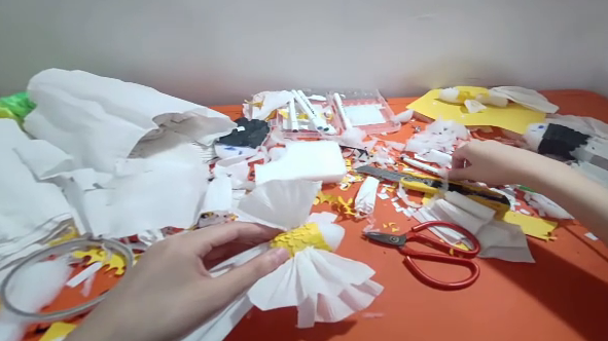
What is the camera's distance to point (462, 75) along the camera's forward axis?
0.573 metres

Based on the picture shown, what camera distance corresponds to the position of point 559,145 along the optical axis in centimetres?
37.1

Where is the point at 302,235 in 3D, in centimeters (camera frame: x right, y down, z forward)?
(0.1, 6.1, 25.6)

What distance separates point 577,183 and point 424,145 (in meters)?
0.218

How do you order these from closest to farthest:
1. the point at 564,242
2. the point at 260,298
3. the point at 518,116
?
the point at 260,298 < the point at 564,242 < the point at 518,116

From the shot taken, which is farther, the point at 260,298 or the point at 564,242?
the point at 564,242

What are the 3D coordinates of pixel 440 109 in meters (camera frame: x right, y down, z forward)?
(0.238, -0.140, 0.523)

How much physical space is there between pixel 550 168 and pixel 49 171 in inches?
19.35

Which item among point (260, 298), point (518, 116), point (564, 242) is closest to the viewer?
point (260, 298)

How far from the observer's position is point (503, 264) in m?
0.304

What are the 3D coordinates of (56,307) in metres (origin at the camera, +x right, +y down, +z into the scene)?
(-0.201, 0.146, 0.339)

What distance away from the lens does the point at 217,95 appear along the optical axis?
58.9 cm

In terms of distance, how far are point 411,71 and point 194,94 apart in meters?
0.408

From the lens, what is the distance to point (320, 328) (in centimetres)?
28.8

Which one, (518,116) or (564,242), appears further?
(518,116)

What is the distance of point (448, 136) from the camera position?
0.456 m

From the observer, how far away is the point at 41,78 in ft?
1.503

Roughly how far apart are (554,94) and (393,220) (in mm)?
476

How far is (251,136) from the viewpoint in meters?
0.480

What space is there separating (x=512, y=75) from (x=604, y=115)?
0.595ft

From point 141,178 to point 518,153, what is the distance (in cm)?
39.6

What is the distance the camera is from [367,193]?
38.0cm
